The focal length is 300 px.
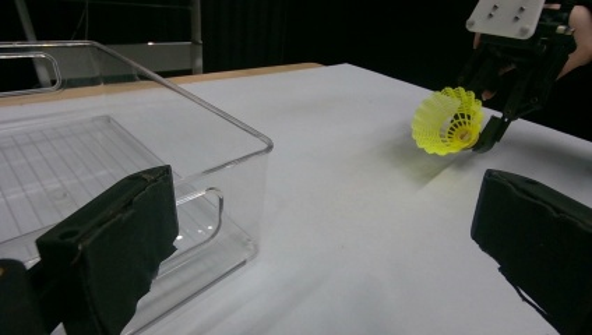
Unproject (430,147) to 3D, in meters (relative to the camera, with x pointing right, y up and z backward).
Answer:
(0.130, 0.020, -0.291)

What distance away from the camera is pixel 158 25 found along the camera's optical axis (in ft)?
3.993

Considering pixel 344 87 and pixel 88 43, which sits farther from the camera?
pixel 344 87

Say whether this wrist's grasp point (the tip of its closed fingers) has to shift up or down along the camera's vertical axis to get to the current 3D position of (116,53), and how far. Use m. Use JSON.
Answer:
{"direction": "up", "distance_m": 0.108}

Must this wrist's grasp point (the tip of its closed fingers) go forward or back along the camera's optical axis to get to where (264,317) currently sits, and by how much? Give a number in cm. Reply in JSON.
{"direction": "forward", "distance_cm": 4.8}

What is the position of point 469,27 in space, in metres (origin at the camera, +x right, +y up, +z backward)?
(0.160, 0.129, -0.276)

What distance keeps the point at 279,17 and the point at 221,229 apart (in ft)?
4.752

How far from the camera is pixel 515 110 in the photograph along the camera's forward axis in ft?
0.940

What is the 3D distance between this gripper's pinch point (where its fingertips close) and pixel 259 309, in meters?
0.091

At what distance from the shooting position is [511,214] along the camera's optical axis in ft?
0.250

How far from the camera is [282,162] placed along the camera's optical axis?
0.295m

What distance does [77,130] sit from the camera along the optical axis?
0.964 feet

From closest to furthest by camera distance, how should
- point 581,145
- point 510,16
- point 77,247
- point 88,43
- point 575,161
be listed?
point 77,247 → point 510,16 → point 88,43 → point 575,161 → point 581,145

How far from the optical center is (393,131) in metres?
0.396

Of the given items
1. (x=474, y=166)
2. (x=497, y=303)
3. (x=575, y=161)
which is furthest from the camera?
(x=575, y=161)

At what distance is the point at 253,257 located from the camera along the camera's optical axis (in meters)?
0.191

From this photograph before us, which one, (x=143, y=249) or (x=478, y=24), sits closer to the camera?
(x=143, y=249)

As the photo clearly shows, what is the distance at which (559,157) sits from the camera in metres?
0.404

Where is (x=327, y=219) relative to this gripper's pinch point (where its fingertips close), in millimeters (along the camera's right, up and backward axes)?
(14, -33, -120)

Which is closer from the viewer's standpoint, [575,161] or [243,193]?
[243,193]

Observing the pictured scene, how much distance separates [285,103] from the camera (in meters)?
0.432

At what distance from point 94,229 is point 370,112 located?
16.92 inches

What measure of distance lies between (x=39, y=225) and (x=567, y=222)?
0.842 ft

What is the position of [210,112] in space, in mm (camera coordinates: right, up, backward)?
(-53, 34, -186)

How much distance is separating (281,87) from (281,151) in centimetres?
21.1

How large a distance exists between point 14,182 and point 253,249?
0.189 metres
